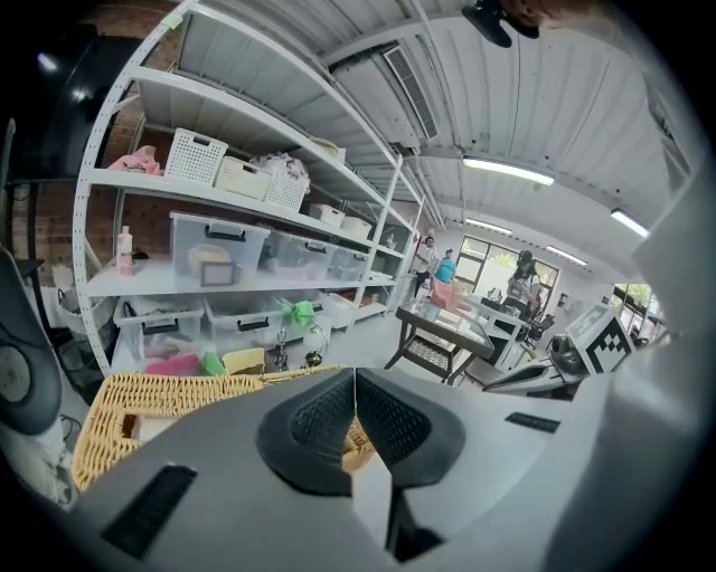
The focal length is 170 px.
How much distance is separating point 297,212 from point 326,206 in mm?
312

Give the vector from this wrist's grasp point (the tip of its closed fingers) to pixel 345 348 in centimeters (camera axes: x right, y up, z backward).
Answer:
(-8.9, -53.1, -146.5)

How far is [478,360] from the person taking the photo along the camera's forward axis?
1121 millimetres

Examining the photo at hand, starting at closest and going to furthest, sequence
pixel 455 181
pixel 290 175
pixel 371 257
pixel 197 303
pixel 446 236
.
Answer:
pixel 197 303 → pixel 290 175 → pixel 371 257 → pixel 455 181 → pixel 446 236

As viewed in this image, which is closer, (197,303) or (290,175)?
(197,303)

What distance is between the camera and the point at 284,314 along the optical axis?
93.5 centimetres

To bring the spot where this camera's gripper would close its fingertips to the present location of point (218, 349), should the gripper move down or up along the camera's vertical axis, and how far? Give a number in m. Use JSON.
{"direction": "down", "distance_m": 0.277}

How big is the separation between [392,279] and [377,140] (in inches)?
70.53

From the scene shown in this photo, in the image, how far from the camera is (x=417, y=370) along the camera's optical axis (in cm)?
156.2

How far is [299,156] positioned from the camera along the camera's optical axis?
2.984 feet

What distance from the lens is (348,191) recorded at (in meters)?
1.42

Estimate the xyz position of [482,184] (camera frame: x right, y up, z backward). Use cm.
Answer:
(238.7, 190.8, -238.2)

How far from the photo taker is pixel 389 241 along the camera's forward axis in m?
2.04

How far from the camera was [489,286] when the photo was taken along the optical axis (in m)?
4.46

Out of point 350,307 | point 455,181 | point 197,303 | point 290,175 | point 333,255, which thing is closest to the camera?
point 197,303

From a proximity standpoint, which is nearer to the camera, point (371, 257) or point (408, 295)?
point (371, 257)

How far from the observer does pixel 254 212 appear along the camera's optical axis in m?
1.13

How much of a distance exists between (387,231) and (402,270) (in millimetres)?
643

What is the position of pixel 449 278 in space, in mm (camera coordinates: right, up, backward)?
(2159, 204, -3512)

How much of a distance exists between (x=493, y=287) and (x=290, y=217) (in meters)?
5.89

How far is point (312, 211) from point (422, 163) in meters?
2.77

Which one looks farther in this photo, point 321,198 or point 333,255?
point 321,198

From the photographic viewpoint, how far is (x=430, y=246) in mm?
3411

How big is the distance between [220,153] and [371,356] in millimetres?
1818

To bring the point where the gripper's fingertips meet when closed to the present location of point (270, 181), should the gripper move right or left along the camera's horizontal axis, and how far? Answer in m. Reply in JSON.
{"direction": "left", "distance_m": 0.410}

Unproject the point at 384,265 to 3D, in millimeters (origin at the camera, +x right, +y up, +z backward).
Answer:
(469, 344, -2538)

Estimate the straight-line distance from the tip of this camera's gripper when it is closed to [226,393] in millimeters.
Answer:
142
